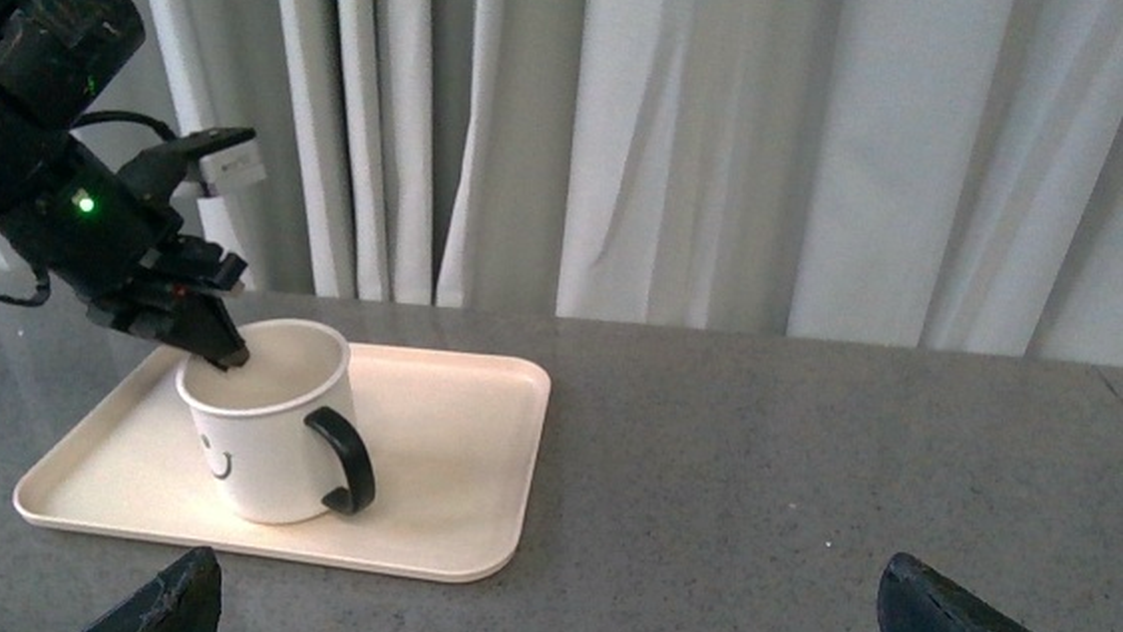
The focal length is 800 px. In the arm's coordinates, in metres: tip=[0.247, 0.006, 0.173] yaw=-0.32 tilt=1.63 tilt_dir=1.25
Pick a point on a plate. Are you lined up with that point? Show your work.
Plate: at (447, 509)
Going straight down, the gripper lands: below the picture
Offset right in the picture ≈ -0.033 m
Offset up in the picture ≈ 0.312 m
Picture right, in the arm's axes = (cos(yaw), sin(yaw)) = (cos(-0.32), sin(-0.32)) = (0.949, -0.315)
Picture up, in the arm's axes = (-sin(yaw), cos(yaw)) = (0.315, 0.949)
Move = offset right × picture right + offset up × picture up = -0.033 × (0.949, -0.315) + 0.312 × (0.315, 0.949) = (0.067, 0.306) m
Target = tip + move = (0.247, 0.006) + (0.067, 0.306) = (0.314, 0.312) m
Length of the move = √(0.067² + 0.306²) = 0.313 m
Lined up (within 0.02 m)? 0.313 ≥ 0.02, so no
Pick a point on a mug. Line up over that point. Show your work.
Mug: at (270, 437)
Going straight down, the gripper lands: below the picture
Offset right in the picture ≈ -0.123 m
Offset up in the picture ≈ 0.284 m
Picture right, in the arm's axes = (cos(yaw), sin(yaw)) = (cos(-0.32), sin(-0.32)) = (0.949, -0.315)
Picture up, in the arm's axes = (-sin(yaw), cos(yaw)) = (0.315, 0.949)
Move = offset right × picture right + offset up × picture up = -0.123 × (0.949, -0.315) + 0.284 × (0.315, 0.949) = (-0.027, 0.308) m
Target = tip + move = (0.247, 0.006) + (-0.027, 0.308) = (0.220, 0.314) m
Length of the move = √((-0.027)² + 0.308²) = 0.309 m
Already lined up (within 0.02 m)? 0.309 ≥ 0.02, so no
